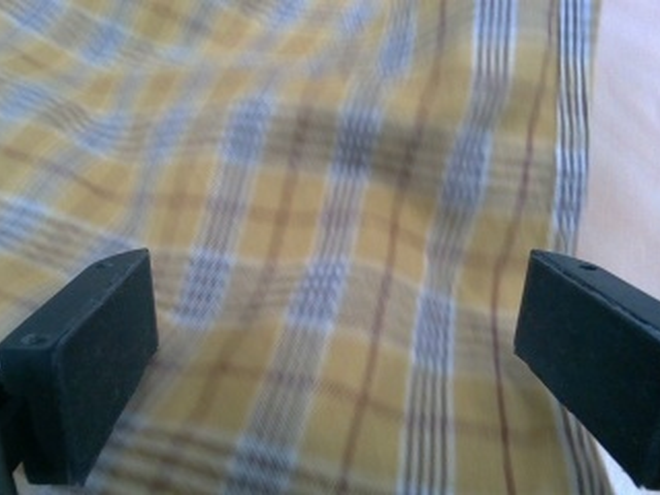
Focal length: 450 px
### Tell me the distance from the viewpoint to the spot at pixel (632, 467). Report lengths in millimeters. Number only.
73

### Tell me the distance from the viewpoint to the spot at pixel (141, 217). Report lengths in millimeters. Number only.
158

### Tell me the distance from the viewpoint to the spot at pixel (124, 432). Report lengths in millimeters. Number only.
103

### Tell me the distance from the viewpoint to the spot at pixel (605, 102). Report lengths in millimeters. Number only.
167

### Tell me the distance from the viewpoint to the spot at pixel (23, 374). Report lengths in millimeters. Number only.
60

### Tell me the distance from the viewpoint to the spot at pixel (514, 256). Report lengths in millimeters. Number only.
145

